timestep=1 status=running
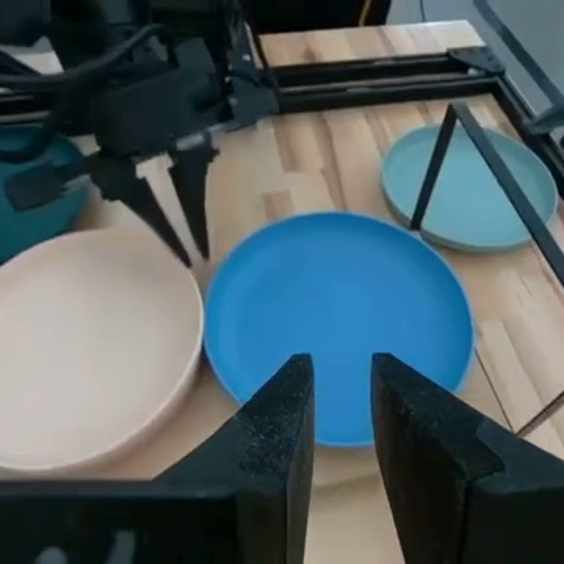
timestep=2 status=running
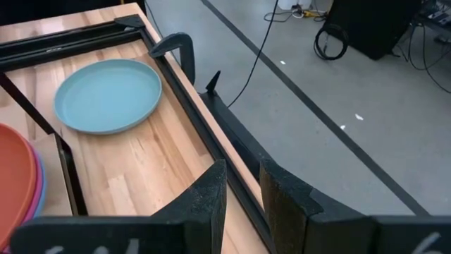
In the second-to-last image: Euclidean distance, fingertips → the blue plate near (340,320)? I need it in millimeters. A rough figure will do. 279 mm
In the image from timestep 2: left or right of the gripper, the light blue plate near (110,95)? left
